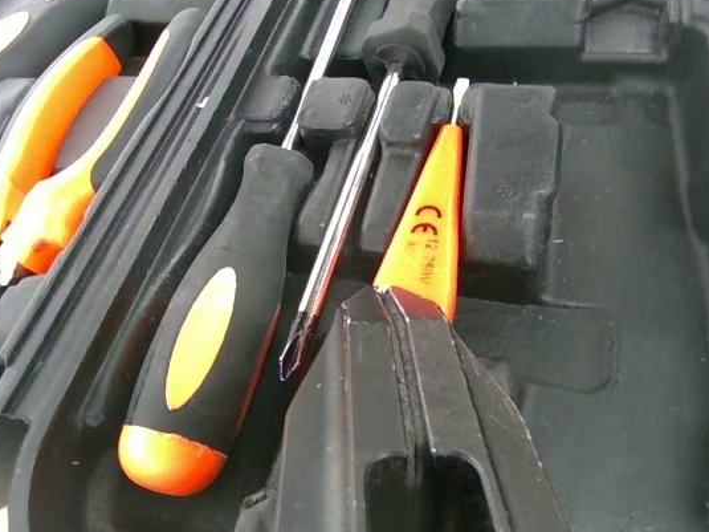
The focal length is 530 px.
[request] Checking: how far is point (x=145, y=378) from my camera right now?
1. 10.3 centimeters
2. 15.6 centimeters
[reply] 1. 10.3 centimeters
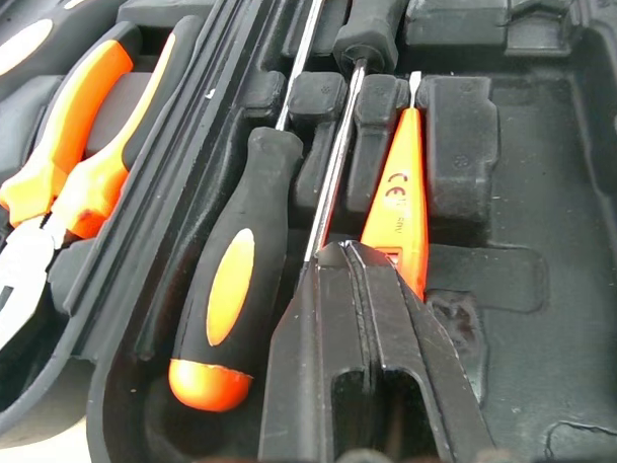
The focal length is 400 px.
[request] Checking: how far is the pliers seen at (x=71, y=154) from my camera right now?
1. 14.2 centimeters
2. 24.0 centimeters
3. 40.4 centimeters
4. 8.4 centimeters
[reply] 1. 14.2 centimeters
